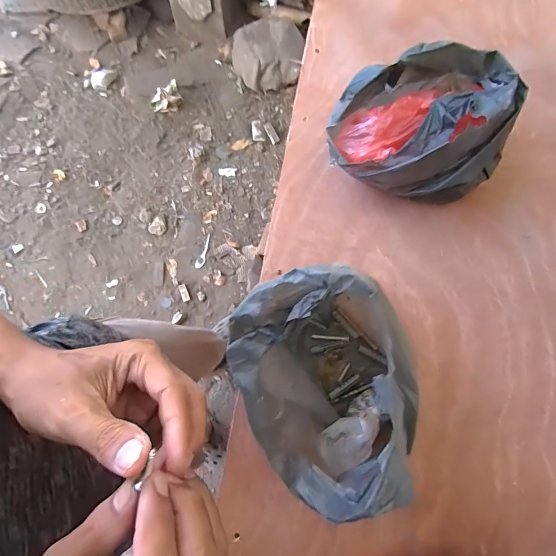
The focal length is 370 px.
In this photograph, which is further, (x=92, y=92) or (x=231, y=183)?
(x=92, y=92)

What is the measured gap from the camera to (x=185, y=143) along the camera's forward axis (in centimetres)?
181.3

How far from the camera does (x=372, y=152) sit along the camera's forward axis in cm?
39.4

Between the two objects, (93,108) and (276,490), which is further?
(93,108)

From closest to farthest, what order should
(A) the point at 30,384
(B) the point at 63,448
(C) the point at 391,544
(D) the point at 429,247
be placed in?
(A) the point at 30,384 → (B) the point at 63,448 → (C) the point at 391,544 → (D) the point at 429,247

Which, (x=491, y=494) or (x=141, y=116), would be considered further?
(x=141, y=116)

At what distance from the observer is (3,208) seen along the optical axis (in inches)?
65.93

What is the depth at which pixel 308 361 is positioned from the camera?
41.0cm

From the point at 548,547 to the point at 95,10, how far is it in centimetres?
253.8

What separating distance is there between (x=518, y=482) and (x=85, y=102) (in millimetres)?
2284

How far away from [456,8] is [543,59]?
0.147 meters

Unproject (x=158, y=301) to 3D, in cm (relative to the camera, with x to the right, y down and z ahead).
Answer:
(-50.9, 9.9, 156.8)

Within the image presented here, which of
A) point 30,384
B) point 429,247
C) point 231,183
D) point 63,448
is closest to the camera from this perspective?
point 30,384

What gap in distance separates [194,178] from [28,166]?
80.8cm

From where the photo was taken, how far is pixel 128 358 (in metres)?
0.238

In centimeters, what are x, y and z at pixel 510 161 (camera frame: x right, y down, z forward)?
(29.8, -14.9, 47.2)

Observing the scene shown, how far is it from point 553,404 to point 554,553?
0.142m

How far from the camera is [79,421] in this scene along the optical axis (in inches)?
8.06

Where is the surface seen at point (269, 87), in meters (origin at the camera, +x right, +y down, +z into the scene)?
(-0.043, -0.945, 1.827)

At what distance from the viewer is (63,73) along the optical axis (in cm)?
201.6

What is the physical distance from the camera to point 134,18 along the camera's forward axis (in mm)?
2135

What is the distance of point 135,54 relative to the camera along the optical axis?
2036 millimetres

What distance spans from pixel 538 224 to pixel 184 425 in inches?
18.21
